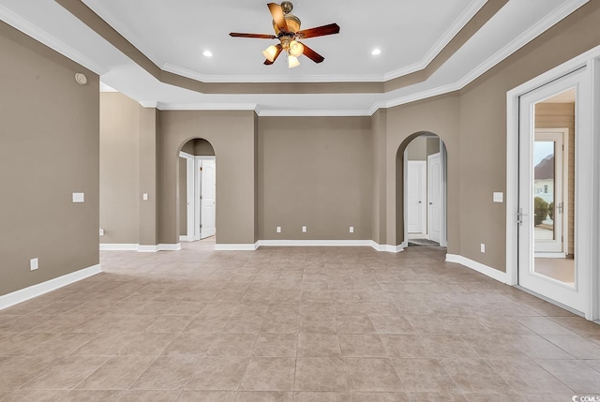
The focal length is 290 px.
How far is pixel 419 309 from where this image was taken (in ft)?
9.61

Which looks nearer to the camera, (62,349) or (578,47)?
(62,349)

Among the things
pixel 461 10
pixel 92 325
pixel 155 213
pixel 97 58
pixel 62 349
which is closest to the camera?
pixel 62 349

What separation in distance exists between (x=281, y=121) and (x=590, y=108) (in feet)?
16.8

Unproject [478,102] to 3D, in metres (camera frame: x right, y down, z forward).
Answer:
(2.77, -1.53, 4.43)

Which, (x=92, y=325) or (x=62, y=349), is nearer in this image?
(x=62, y=349)

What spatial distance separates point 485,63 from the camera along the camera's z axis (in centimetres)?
409

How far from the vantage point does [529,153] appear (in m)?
3.52

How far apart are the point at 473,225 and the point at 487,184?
2.35ft

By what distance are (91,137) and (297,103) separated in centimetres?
367

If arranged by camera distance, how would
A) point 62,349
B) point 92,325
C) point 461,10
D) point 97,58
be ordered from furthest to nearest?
point 97,58, point 461,10, point 92,325, point 62,349

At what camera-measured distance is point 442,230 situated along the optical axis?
6676 millimetres

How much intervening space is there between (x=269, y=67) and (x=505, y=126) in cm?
365

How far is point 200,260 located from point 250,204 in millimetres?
1524

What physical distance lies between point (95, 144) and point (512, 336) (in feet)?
18.2

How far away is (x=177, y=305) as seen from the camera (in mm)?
3055

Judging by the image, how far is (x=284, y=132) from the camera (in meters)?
6.58

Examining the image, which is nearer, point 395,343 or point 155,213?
point 395,343

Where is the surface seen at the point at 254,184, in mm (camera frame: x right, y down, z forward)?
(-971, -360, 6098)

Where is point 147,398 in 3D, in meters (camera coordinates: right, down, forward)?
(-0.87, 1.14, 1.64)

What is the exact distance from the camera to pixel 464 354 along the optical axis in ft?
6.84

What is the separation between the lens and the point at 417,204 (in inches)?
342

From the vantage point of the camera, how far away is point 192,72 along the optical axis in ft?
16.6
